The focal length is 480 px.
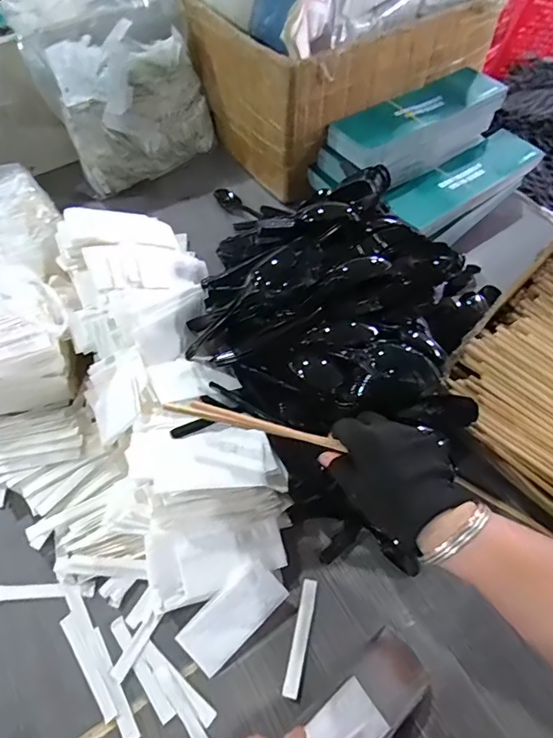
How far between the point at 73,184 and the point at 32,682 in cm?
71.2

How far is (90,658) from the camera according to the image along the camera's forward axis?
16.85 inches

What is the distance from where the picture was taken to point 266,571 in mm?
435

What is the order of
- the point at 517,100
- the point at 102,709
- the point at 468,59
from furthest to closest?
the point at 517,100 > the point at 468,59 > the point at 102,709

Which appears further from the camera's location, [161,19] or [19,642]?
[161,19]

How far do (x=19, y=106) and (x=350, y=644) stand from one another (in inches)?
32.37

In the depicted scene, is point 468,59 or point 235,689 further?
point 468,59

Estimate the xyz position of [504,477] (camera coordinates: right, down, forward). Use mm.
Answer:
(229, 108, 495)

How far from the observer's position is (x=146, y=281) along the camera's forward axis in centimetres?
51.9

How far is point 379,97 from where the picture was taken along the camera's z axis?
684mm

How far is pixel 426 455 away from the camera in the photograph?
395 mm

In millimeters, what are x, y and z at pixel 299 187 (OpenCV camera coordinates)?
(34, -282, 728)

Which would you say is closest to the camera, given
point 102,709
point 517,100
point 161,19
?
point 102,709

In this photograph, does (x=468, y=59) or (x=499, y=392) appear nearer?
(x=499, y=392)

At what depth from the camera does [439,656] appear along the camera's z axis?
0.432 meters

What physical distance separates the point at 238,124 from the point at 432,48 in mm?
303

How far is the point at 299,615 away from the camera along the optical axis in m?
0.448

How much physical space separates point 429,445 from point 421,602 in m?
0.161

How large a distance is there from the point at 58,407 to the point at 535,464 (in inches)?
19.98

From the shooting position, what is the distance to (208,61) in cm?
70.9

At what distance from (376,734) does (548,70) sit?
5.461ft

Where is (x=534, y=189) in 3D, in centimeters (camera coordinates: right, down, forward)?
(80.2, -56.3, 148.7)

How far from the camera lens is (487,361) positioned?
0.504m
